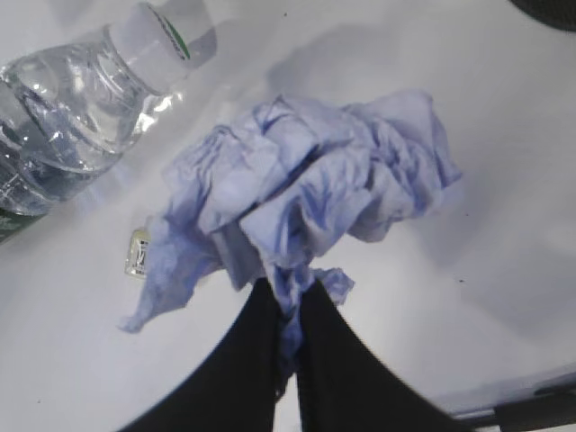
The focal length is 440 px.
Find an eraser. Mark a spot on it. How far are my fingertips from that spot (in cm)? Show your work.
Where the fingertips would meet: pixel (285, 292), depth ≈ 12.1 cm
Eraser: pixel (138, 251), depth ≈ 20.4 cm
Ahead = object depth − fingertip depth = 20.4 − 12.1 = 8.3 cm
Right of the fingertips ≈ -6.9 cm
Down from the fingertips ≈ -0.1 cm
Straight-line distance = √(ahead² + right² + down²) = √(8.3² + (-6.9)² + (-0.1)²) = 10.8 cm
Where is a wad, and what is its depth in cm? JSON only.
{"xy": [315, 180], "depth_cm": 9.6}
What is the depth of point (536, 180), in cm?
16.9
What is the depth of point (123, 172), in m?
0.22
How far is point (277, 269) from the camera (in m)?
0.10
